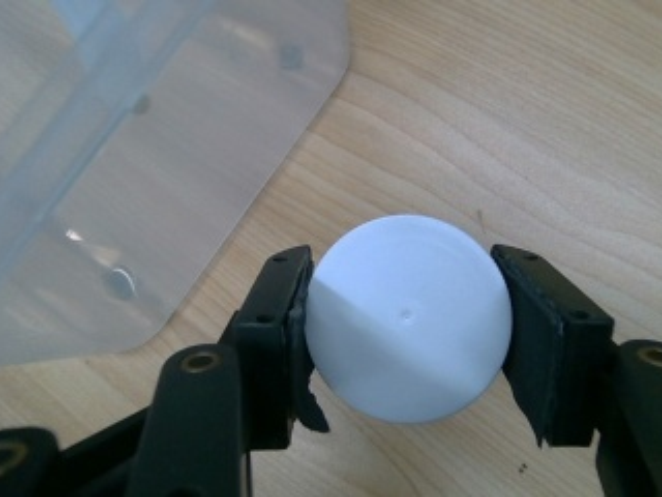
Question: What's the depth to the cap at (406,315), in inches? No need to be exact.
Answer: Roughly 3 in.

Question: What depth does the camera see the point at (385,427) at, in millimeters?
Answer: Somewhere near 164 mm.

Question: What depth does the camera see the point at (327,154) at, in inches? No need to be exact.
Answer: Maybe 7 in.

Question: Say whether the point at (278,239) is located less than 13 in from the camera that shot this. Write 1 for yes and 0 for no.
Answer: 1

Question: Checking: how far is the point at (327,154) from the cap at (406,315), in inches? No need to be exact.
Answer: Around 5 in, point to point.

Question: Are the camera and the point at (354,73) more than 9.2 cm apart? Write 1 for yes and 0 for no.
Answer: 1

